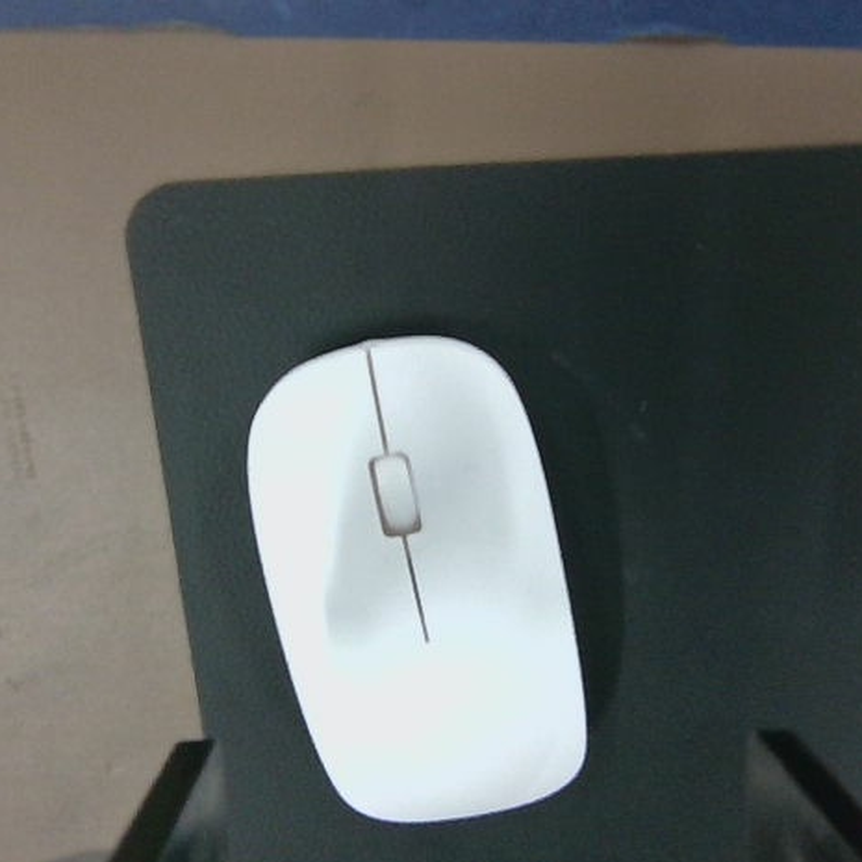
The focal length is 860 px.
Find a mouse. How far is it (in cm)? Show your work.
Location: (405, 523)
Edge pixels: (271, 609), (558, 551)
Size in pixels = √((558 - 271)² + (609 - 551)²) = 293 px
Real size ≈ 5.7 cm
Depth = focal length · real size / size in pixels = 860 · 5.7 / 293 = 16.7 cm
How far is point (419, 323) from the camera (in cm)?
17.3
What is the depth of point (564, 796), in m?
0.210
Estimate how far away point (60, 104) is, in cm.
16.0
